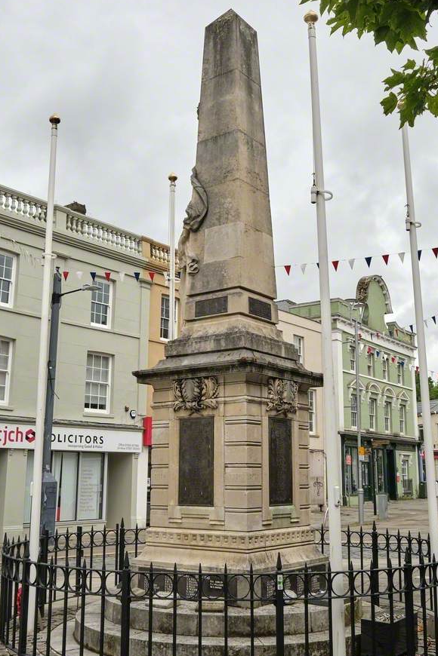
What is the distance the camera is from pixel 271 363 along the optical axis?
30.9 feet

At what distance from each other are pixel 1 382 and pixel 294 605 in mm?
16587

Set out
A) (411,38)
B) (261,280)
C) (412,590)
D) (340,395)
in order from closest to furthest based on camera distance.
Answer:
(411,38), (412,590), (261,280), (340,395)

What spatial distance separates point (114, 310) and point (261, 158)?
17.1 m

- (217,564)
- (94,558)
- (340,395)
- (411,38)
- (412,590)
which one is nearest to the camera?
(411,38)

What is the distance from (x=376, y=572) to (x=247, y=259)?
4.75 m

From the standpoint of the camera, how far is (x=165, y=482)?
970 cm

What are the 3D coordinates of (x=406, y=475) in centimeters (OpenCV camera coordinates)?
(1420, 1116, 5222)

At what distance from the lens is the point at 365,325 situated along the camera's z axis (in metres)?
48.4

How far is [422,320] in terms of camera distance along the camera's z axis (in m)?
9.78

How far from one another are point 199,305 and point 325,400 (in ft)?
10.2

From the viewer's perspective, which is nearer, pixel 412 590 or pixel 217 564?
pixel 412 590

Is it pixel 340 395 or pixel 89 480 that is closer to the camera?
pixel 89 480

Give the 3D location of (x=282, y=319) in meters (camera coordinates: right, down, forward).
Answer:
(3.49, -0.49, 38.04)

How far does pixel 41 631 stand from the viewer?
366 inches

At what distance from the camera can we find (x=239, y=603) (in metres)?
8.49

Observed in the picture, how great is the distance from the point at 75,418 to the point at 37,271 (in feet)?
17.9

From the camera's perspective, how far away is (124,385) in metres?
27.2

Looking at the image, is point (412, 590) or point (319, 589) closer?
point (412, 590)

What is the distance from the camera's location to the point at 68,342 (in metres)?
25.1

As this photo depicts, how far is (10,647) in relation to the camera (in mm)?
8293

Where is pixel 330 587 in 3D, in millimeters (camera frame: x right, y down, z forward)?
(1120, 2605, 6973)

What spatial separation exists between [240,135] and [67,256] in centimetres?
1586
